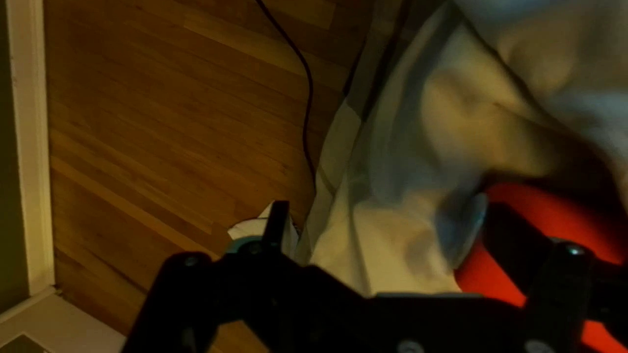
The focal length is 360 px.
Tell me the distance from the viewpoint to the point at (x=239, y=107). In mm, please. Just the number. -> 1057
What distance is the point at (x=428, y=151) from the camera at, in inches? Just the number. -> 9.0
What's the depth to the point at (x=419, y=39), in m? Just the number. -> 0.234
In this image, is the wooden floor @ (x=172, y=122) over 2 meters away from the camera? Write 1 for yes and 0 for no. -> 0
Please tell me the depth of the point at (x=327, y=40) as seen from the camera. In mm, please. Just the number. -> 873
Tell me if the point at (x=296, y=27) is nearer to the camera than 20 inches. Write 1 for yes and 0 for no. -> 0
